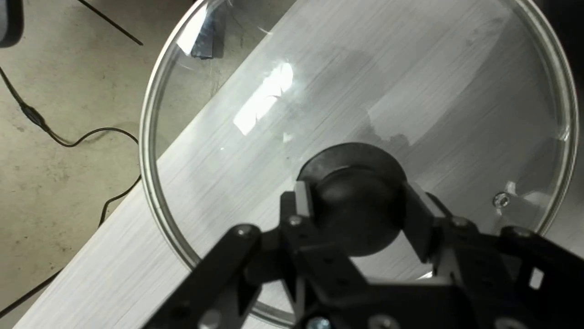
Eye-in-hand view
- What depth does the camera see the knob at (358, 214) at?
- 153 millimeters
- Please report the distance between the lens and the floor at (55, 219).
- 1320 millimeters
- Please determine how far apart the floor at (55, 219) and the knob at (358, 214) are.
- 1527 millimeters
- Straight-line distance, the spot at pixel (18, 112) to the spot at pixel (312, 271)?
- 1514 millimeters
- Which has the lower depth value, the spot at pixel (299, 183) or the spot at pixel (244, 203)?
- The spot at pixel (299, 183)
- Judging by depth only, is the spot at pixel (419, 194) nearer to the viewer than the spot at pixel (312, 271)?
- No
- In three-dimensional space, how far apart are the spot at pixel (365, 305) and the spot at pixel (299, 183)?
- 89 millimeters
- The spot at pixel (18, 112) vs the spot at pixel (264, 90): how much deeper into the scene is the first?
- 963 millimeters
